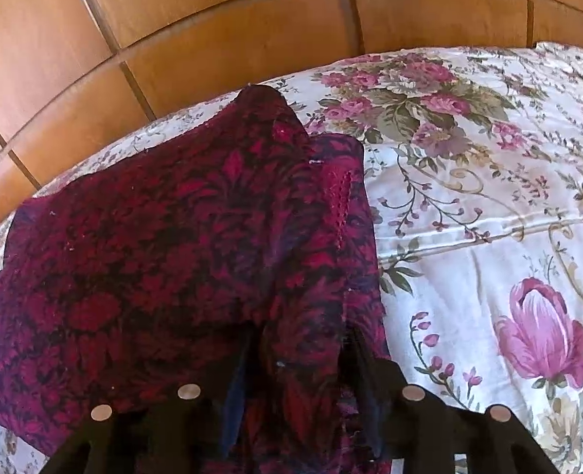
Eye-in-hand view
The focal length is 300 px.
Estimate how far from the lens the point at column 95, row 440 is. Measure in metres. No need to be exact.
0.05 m.

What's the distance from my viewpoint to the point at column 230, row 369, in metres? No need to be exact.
0.08 m.

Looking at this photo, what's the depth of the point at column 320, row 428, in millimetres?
72 mm.

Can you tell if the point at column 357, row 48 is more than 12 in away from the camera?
Yes.

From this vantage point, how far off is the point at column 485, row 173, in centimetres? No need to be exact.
19 cm.

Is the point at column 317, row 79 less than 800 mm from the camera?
Yes.

